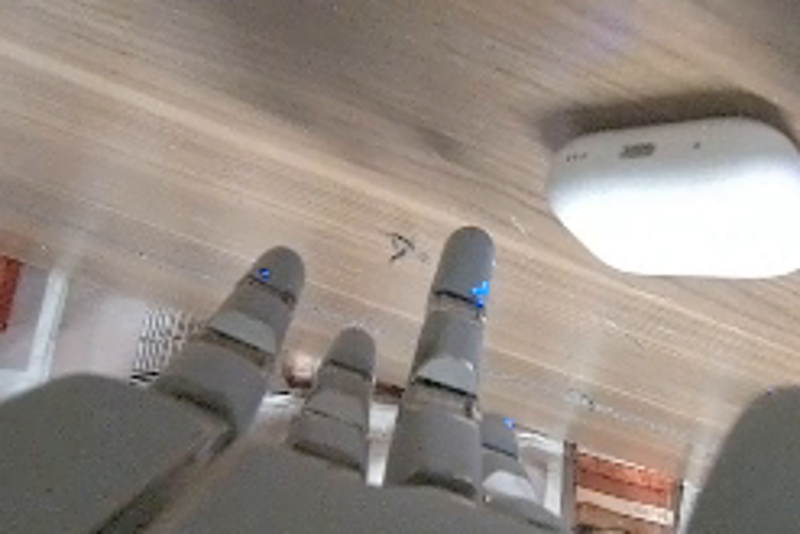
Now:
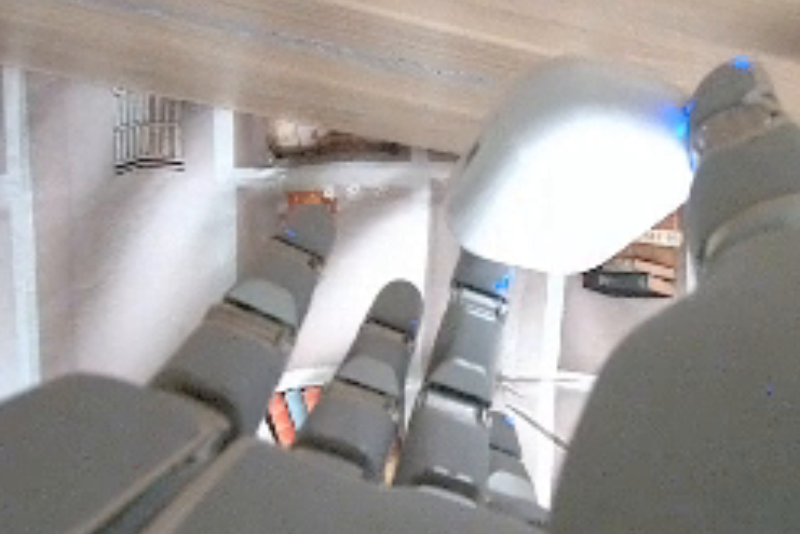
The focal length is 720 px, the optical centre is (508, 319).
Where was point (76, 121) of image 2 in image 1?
[105, 329]
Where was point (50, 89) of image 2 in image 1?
[89, 297]
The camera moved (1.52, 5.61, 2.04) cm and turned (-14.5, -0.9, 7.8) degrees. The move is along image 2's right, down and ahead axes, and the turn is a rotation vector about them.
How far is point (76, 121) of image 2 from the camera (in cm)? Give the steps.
In image 1: (105, 329)
Lens distortion: small, but non-square pixels can throw off triangulation
Depth by eye ≈ 67.4 cm
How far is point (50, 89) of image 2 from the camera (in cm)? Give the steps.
In image 1: (89, 297)
Lens distortion: small, but non-square pixels can throw off triangulation
Depth by eye ≈ 66.4 cm
